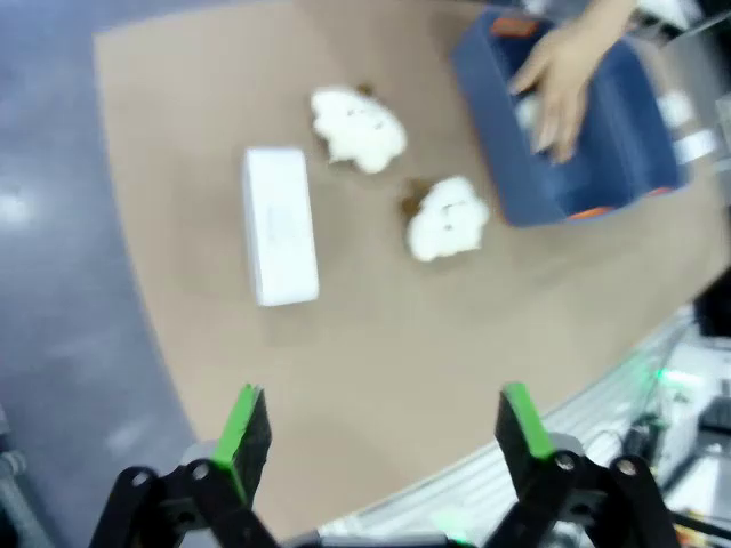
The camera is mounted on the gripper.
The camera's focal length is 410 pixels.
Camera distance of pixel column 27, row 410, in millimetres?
1017 mm
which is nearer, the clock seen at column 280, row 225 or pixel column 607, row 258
the clock seen at column 280, row 225
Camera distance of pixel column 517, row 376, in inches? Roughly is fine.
19 in
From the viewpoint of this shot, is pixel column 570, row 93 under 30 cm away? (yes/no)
no
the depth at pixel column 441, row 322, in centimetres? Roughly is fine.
46 cm
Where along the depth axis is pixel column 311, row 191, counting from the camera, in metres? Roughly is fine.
0.42 m
